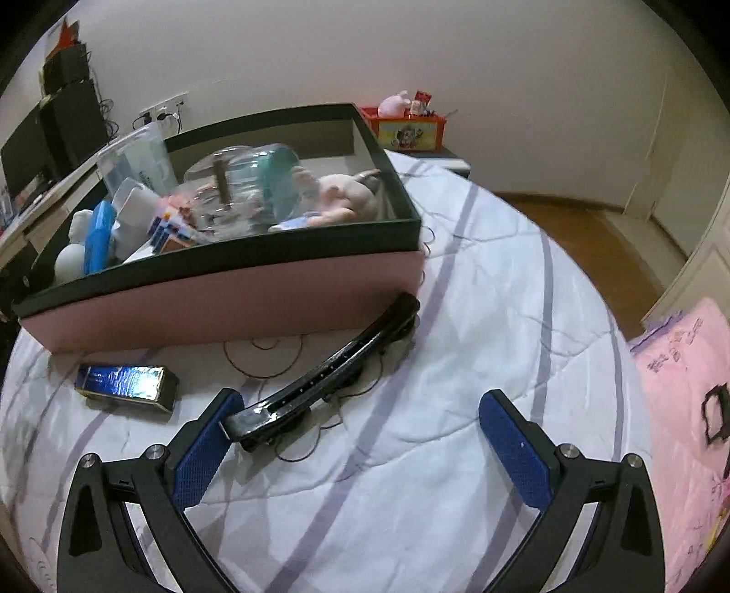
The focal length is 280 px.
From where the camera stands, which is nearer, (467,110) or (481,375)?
(481,375)

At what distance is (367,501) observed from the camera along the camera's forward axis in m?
0.09

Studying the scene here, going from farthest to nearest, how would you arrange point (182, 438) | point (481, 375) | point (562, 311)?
point (562, 311) > point (481, 375) > point (182, 438)

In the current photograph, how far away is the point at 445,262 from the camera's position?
0.16 meters

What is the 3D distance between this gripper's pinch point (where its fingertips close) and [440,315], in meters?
0.05

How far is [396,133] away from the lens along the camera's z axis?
3.119 ft

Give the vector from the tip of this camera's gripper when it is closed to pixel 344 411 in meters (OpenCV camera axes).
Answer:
(-0.007, 0.005, -0.018)

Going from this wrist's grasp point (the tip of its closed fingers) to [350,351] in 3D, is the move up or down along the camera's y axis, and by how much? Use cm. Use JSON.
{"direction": "up", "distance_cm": 2.1}

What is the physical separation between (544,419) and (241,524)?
13.7cm

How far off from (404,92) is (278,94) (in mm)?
523

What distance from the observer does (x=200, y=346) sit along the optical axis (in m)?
0.13

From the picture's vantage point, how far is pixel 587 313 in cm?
13.8

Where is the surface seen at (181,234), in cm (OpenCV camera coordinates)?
(-9.3, -4.1, 12.2)

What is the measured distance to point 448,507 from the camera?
0.276 feet

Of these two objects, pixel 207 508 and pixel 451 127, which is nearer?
pixel 207 508

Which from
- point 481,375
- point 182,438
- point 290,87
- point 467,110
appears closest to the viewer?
point 182,438

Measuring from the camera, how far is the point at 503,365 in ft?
0.39

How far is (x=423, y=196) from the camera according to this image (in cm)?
20.9

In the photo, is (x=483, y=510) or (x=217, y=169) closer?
(x=483, y=510)

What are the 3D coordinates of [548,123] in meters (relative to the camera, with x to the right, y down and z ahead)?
(1.143, -1.143, 1.119)

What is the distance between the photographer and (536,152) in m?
1.28

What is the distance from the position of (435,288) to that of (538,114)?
1.77m

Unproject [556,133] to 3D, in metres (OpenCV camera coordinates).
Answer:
(1.242, -1.124, 1.172)

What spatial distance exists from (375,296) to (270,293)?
0.144 ft

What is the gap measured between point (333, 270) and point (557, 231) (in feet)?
6.08

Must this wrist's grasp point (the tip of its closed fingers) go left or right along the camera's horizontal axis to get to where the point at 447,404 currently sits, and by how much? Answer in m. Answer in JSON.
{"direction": "right", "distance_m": 0.036}

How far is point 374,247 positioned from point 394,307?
3.0 centimetres
